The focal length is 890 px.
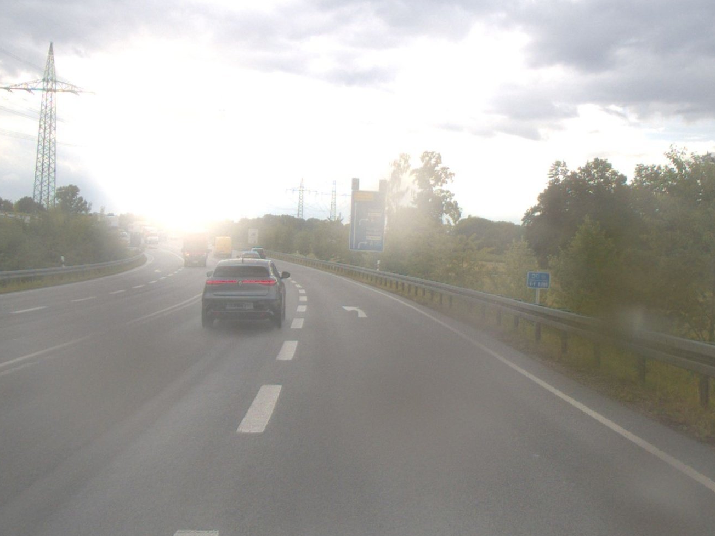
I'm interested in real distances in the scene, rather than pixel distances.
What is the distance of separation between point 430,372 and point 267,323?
6723mm

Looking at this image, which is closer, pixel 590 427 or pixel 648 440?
pixel 648 440

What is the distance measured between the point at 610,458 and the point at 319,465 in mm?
2277

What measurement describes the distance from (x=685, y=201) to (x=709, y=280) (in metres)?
2.69

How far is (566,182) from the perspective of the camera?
64.3 feet

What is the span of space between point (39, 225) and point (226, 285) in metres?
57.5

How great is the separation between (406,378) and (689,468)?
552 cm

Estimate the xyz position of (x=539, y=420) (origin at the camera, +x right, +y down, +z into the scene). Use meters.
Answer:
(1.79, 1.43, 8.71)

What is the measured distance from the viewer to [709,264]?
25591mm

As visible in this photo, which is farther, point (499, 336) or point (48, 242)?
point (48, 242)

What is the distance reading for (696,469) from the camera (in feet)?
21.8

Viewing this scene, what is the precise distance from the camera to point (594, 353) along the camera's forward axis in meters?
15.1

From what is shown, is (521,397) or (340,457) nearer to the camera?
(340,457)

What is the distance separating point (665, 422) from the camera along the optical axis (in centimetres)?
841

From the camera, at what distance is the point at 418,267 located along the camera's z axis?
6438cm

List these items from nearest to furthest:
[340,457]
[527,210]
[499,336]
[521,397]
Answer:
1. [340,457]
2. [521,397]
3. [499,336]
4. [527,210]

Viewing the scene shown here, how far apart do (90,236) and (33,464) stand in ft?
251

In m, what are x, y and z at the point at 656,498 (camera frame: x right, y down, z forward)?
(1.98, 1.46, 5.89)

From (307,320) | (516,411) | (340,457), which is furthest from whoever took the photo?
(307,320)

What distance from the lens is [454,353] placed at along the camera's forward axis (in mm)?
14546

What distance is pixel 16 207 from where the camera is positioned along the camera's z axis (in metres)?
67.9

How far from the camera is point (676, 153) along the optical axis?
26.1 meters

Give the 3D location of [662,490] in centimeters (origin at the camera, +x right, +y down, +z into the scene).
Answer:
(204, 142, 593)
